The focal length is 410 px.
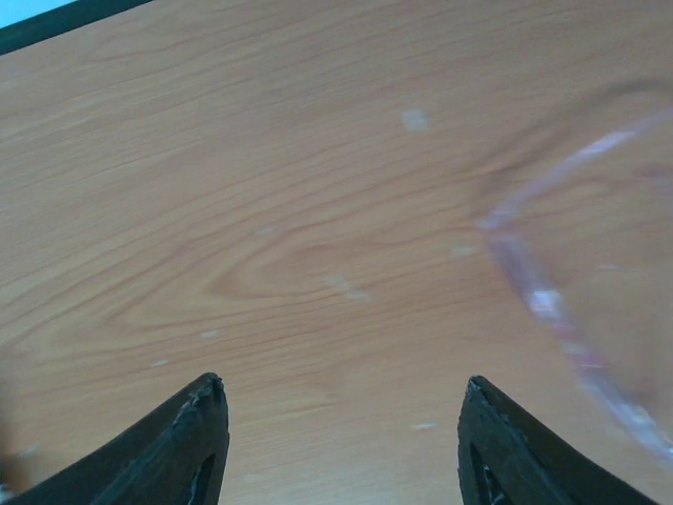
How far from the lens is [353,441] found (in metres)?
0.229

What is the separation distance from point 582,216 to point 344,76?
15.7cm

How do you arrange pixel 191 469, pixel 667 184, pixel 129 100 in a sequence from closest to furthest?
1. pixel 191 469
2. pixel 667 184
3. pixel 129 100

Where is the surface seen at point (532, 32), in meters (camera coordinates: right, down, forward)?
(0.113, -0.126, 0.235)

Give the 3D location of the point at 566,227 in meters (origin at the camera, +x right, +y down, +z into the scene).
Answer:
(0.126, -0.012, 0.224)

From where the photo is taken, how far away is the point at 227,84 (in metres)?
0.253

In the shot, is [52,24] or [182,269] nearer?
[182,269]

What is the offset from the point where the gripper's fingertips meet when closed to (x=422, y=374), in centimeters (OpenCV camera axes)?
(4.6, 3.6, 13.1)

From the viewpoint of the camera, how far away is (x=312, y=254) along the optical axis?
0.784 ft

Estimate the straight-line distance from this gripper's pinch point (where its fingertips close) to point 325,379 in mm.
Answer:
143

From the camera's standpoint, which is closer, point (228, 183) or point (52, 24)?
point (228, 183)

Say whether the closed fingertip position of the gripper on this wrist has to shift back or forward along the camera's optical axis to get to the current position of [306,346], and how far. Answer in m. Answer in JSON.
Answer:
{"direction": "forward", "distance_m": 0.140}

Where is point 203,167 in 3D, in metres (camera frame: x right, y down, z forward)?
(-0.081, -0.051, 0.251)

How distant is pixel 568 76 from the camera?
0.230 meters

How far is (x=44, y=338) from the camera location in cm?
25.5

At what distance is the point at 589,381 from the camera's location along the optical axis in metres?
0.217

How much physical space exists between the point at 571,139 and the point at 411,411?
175mm

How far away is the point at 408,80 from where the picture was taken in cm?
24.0

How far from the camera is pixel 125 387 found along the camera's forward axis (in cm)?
24.6

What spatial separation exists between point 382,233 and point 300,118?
0.278 ft

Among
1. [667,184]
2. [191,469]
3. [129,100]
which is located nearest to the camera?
[191,469]

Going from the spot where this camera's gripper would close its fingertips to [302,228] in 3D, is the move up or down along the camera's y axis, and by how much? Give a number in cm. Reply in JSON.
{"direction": "up", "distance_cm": 4.5}

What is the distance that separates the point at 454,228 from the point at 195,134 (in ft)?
0.546

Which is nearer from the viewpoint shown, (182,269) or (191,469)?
(191,469)

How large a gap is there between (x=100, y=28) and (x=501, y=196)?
274 mm

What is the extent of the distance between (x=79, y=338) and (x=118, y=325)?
0.089 feet

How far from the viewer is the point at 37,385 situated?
0.830 ft
